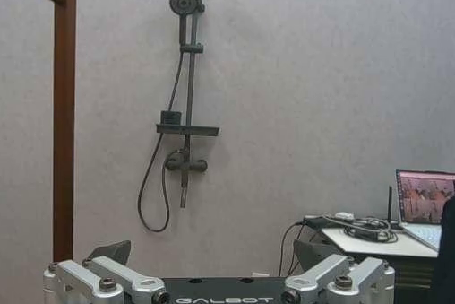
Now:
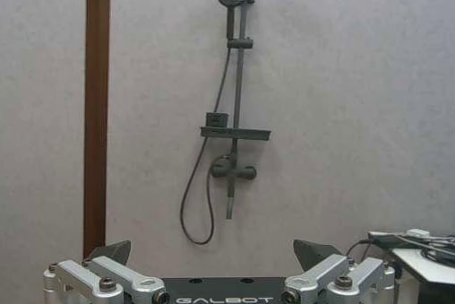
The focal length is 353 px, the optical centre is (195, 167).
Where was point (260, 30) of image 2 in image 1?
[209, 37]
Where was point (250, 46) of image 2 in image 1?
[200, 50]
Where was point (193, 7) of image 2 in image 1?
[148, 13]
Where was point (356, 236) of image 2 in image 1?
[293, 219]
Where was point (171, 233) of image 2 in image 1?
[129, 223]
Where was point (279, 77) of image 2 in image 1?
[227, 79]
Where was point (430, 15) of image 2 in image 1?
[353, 29]
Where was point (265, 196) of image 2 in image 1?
[215, 187]
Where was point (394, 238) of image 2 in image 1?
[323, 220]
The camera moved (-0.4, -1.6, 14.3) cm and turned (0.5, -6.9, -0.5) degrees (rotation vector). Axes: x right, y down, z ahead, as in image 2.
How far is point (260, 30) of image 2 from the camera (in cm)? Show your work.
In image 1: (209, 37)
Lens distortion: small
Without the rotation = (209, 37) rotated by (-0.5, 6.9, 0.5) degrees = (253, 39)
Disparity in y = 39 - 30 = 9 px, too small to triangulate
Depth by eye ≈ 146.7 cm
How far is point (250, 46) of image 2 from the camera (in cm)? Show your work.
In image 1: (200, 50)
Lens distortion: small
Without the rotation = (200, 50) rotated by (-0.5, 6.9, 0.5) degrees = (244, 53)
Disparity in y = 53 - 46 = 7 px, too small to triangulate
Depth by eye ≈ 142.0 cm
